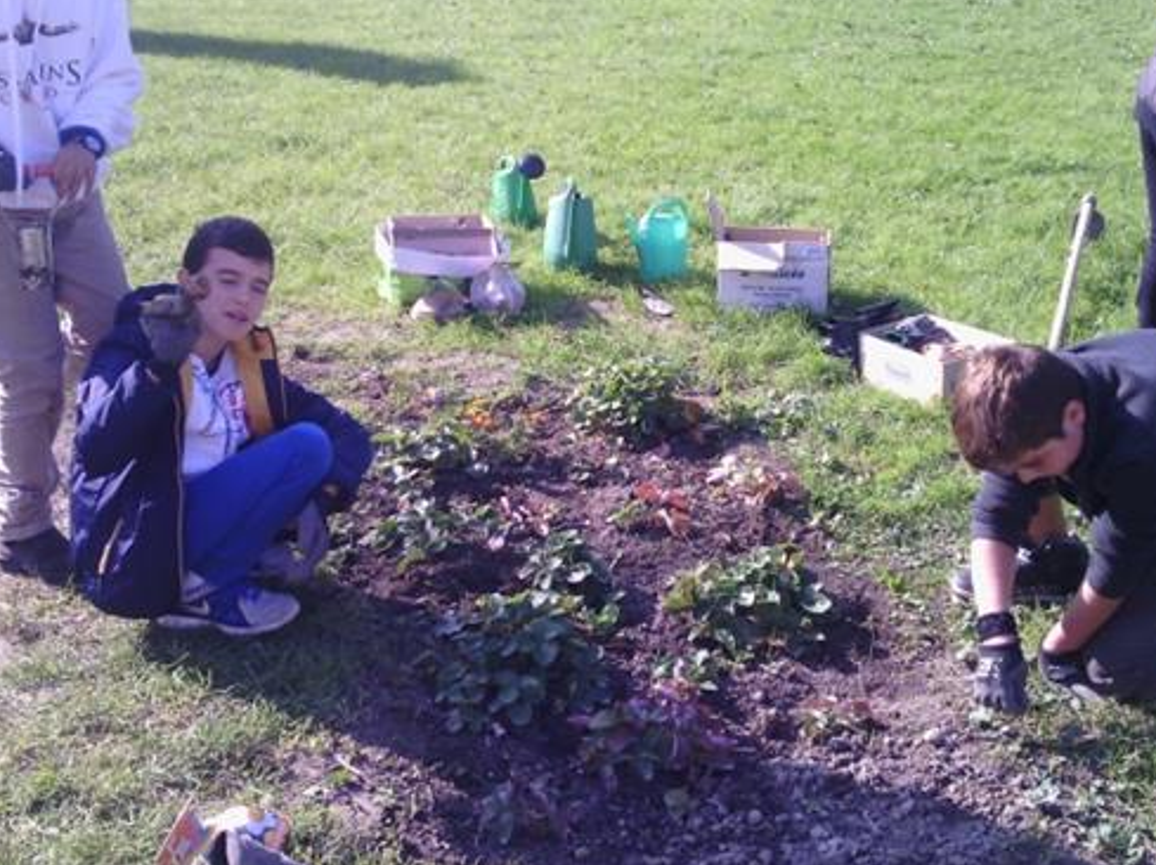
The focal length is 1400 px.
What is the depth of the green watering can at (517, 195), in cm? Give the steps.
Edge pixels: (528, 152), (528, 229)
Actual size ≈ 37.7 cm
Size in pixels = 229 − 152 = 77 px
Depth = focal length × actual size ÷ size in pixels = 1400 × 37.7 ÷ 77 = 685.5 cm
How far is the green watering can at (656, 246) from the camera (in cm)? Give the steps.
Edge pixels: (660, 199), (660, 284)
Actual size ≈ 36.8 cm
Size in pixels = 284 − 199 = 85 px
Depth = focal length × actual size ÷ size in pixels = 1400 × 36.8 ÷ 85 = 606.1 cm
